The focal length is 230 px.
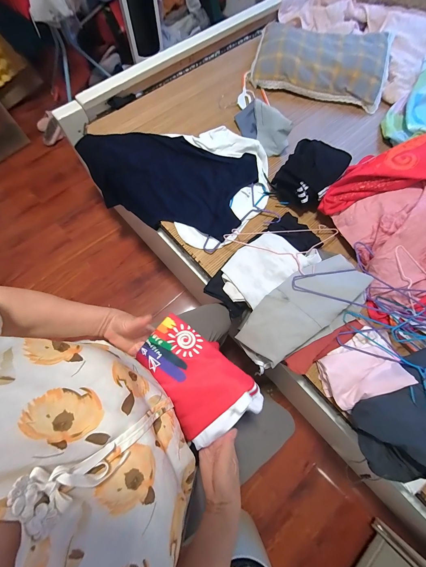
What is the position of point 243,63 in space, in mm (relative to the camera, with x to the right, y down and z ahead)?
(131, -940, 994)

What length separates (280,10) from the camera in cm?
107.5

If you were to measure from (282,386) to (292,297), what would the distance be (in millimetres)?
492

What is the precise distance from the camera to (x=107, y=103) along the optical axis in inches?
34.11

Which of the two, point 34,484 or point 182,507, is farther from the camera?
point 182,507

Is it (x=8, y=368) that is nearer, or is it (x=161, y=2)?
(x=8, y=368)

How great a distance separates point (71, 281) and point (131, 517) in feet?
3.70

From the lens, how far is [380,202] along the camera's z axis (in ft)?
2.25

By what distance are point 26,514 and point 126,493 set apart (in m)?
0.09

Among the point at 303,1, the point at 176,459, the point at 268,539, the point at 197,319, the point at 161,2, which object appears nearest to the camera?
the point at 176,459

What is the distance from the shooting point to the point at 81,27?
52.61 inches

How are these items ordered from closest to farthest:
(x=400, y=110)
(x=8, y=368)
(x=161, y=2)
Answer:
(x=8, y=368)
(x=400, y=110)
(x=161, y=2)

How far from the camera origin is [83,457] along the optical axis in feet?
0.77

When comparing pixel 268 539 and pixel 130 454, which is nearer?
pixel 130 454

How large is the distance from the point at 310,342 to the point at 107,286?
37.71 inches

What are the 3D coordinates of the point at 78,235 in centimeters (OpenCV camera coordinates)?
(-68.7, -24.5, 119.1)

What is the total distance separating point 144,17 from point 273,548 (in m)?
2.41

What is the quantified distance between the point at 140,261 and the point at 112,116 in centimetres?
59.1

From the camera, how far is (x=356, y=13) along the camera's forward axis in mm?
1030

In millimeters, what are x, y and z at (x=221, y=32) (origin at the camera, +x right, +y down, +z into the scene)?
(35, -1056, 979)

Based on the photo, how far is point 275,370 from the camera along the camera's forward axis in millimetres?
933

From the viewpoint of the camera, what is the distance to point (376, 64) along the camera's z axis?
3.006 feet

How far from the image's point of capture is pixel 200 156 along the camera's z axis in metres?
0.84
